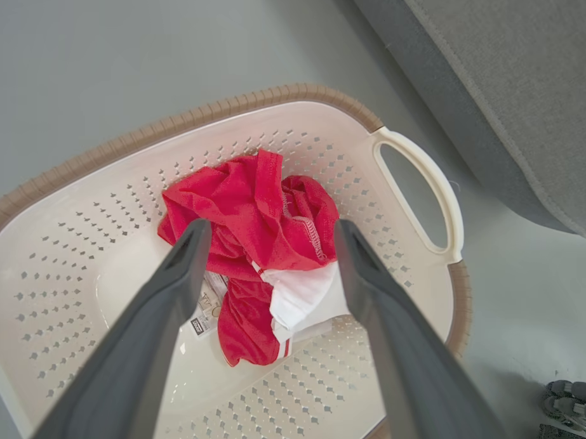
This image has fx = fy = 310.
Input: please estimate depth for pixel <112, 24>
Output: Approximately 28.7 centimetres.
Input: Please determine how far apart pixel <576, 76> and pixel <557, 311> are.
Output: About 34.8 centimetres apart.
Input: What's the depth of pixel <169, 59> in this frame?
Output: Estimated at 30.1 centimetres.
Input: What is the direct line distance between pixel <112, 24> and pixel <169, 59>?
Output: About 6.6 centimetres apart.
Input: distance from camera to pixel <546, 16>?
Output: Roughly 24.4 centimetres from the viewpoint.
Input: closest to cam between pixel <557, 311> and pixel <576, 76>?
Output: That's pixel <576, 76>.
